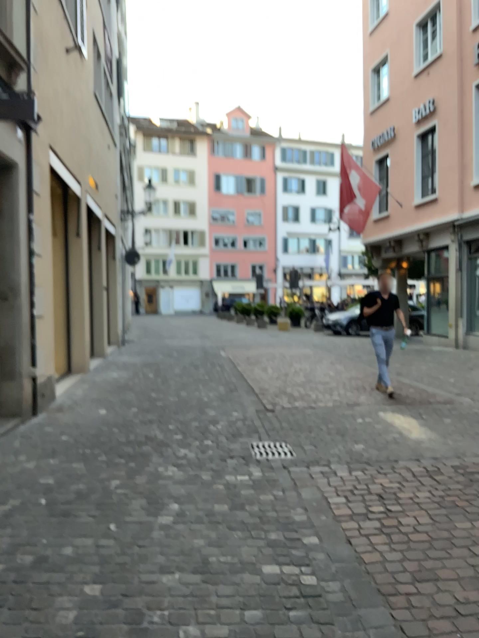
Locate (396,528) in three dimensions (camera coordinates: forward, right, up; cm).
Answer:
(298, 88, -121)

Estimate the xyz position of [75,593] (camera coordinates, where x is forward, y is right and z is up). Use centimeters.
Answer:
(231, -71, -121)

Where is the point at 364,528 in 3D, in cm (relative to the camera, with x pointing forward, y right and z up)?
(300, 71, -121)

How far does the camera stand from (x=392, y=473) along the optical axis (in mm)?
3846

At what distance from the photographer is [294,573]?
254cm

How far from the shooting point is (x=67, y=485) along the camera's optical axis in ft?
11.7

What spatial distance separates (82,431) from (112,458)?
35.5 inches

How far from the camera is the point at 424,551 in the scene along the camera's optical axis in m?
2.72

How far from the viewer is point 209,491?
3.54 meters

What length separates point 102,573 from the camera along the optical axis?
2479mm

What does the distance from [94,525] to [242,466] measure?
1.37m

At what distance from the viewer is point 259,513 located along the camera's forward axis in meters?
3.19

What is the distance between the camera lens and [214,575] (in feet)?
8.16

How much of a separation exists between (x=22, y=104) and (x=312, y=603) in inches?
170

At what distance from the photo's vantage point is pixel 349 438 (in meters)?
4.73
